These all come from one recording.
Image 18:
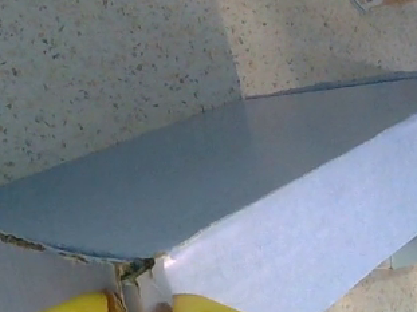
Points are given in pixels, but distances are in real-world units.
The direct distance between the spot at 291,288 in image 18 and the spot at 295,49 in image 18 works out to 11 in.
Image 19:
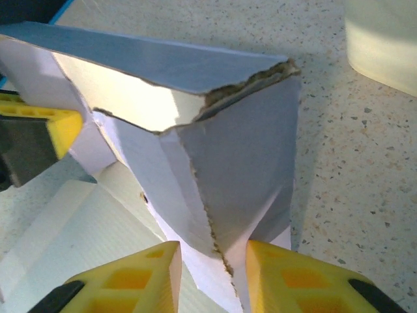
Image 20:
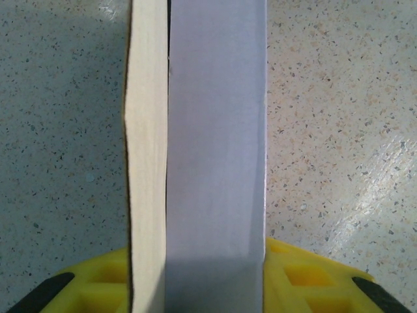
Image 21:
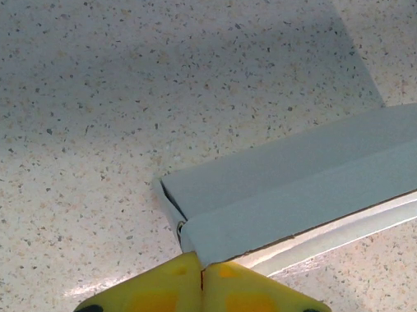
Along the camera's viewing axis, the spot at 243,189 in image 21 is 5 in out.
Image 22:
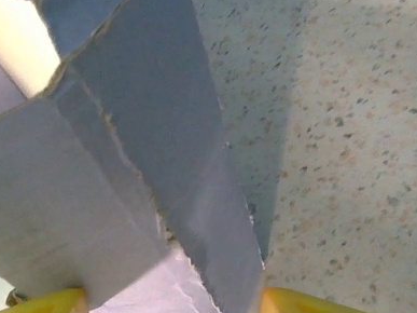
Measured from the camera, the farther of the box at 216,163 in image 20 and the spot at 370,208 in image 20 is the spot at 370,208 in image 20.
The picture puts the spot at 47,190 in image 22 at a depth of 3 in.
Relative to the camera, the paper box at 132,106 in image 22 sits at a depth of 3 in.
